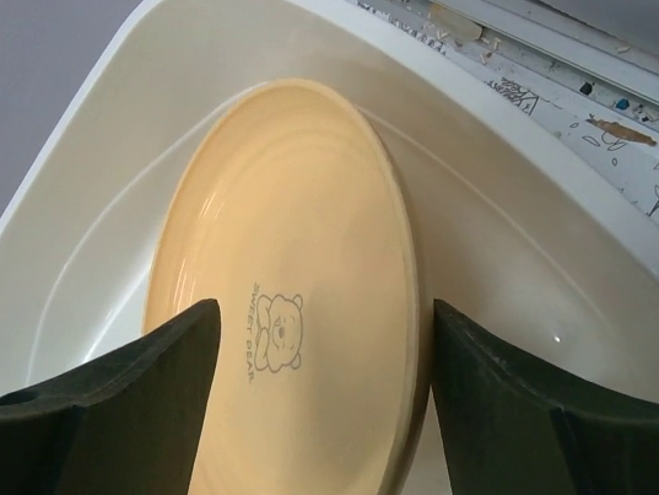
How far into the scene is pixel x=568, y=157, counting from the camera (centimeters)? 11.4cm
please estimate depth for pixel x=462, y=155
Use centimeters. 16.9cm
How far is pixel x=543, y=19 from me, looking through this camera (centimeters)? 23.6cm
What depth would a depth sensor at the camera report for pixel x=102, y=466 (centimeters)? 7.4cm
If I'm looking through this camera, how far away is pixel x=584, y=415 (centimeters)? 6.3cm
I'd like to know the distance between pixel x=437, y=112 and pixel x=416, y=80. Use centimeters. 1.6cm
Could you tell me how far apart pixel x=568, y=157 and pixel x=462, y=155 really are (centimeters)? 5.8cm
